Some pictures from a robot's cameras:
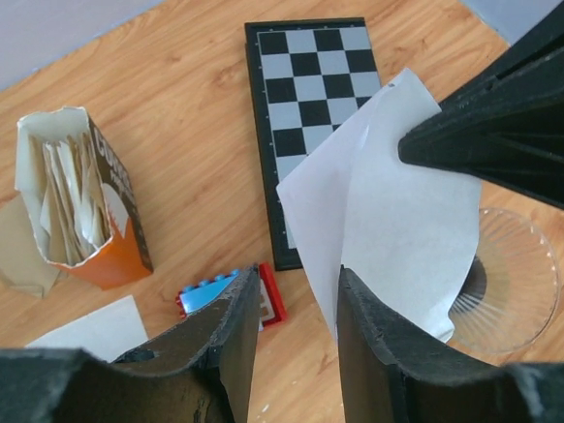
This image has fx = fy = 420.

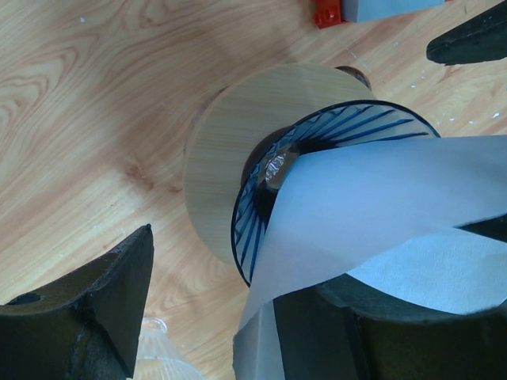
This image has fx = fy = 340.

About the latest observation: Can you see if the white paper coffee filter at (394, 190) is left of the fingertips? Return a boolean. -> false
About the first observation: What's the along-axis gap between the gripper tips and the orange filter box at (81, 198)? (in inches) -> 6.2 inches ahead.
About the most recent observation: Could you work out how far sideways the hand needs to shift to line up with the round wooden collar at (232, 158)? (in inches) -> 0.4 inches to the right, more or less.
